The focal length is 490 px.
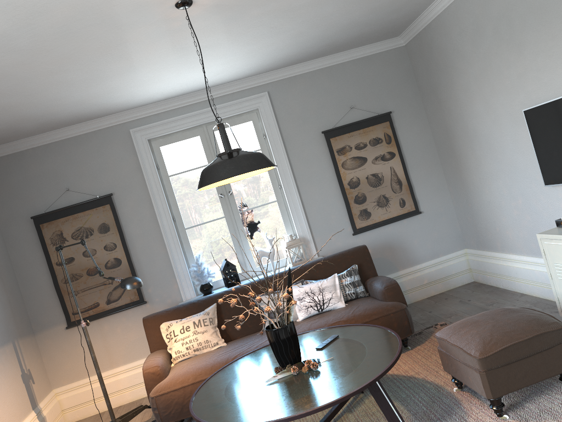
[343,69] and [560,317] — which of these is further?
[343,69]

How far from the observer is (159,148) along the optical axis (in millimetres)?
4927

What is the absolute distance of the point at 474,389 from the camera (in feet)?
8.76

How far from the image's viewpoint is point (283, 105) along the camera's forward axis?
506cm

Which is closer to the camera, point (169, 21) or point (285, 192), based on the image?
point (169, 21)

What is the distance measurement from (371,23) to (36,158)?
3424 millimetres

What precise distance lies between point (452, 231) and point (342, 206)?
1251mm

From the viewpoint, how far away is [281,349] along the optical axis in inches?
112

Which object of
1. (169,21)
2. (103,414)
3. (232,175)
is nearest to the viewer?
(232,175)

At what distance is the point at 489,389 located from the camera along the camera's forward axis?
253 cm

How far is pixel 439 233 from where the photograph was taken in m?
5.26

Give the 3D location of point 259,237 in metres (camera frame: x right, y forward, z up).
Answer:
(-0.22, 5.05, -0.30)

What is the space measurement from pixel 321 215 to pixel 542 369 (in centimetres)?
281

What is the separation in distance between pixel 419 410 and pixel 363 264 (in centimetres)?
171

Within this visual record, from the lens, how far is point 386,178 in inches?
203

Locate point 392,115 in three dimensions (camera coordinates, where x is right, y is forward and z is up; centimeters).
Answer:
(119, 522, 99)

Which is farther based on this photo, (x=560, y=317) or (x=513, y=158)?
(x=513, y=158)

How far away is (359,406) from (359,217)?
228 cm

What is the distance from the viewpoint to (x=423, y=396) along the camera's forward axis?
3089 millimetres

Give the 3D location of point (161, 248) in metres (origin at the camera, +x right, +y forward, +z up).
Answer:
(-1.20, 4.87, -0.41)

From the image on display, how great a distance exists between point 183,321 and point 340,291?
1.37 meters

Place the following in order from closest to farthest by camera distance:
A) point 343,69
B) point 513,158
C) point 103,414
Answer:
1. point 513,158
2. point 103,414
3. point 343,69

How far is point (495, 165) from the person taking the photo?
14.1 ft
